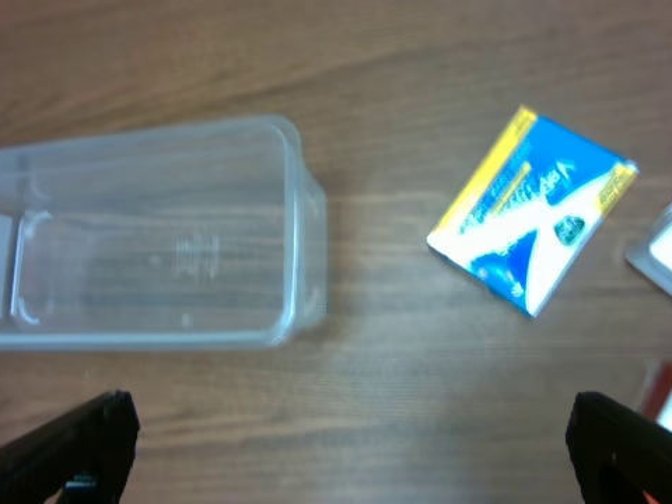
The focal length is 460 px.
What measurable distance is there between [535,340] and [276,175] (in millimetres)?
222

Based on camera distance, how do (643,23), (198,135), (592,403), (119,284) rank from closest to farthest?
1. (592,403)
2. (198,135)
3. (643,23)
4. (119,284)

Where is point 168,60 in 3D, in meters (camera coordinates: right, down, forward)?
(-0.154, -0.176, 0.418)

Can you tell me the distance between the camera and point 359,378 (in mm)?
325

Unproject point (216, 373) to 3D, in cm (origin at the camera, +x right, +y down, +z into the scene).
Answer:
(-9.3, 9.4, 35.5)

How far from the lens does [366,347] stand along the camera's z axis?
0.33 meters

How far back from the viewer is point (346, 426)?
323 millimetres

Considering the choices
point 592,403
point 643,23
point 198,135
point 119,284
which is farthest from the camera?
point 119,284

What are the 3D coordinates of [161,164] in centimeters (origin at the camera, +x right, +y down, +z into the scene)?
(-12.4, -6.3, 32.6)

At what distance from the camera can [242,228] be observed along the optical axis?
369 millimetres

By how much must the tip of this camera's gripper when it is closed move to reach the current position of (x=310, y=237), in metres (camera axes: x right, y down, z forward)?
(-0.020, -0.045, 0.222)

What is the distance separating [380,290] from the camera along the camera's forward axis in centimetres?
33.2

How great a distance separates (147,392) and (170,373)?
0.03 m

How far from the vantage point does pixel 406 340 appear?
321 millimetres

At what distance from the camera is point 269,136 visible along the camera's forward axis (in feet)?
0.91

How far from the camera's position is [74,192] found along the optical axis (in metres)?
0.39

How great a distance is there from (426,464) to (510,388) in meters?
0.08

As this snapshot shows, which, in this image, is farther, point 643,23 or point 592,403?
point 643,23

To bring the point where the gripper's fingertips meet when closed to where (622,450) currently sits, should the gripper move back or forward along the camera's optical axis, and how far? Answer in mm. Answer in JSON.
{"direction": "back", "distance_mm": 20}

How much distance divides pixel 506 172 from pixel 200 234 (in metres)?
0.24

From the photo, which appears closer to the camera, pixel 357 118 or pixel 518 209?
pixel 518 209

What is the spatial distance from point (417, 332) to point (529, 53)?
220 millimetres

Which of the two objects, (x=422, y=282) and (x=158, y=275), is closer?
(x=422, y=282)

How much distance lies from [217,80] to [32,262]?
0.24 metres

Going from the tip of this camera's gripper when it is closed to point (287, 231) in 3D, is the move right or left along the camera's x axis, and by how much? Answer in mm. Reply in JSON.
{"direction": "left", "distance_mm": 28}

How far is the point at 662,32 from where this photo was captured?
12.08 inches

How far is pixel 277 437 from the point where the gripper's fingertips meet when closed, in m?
0.26
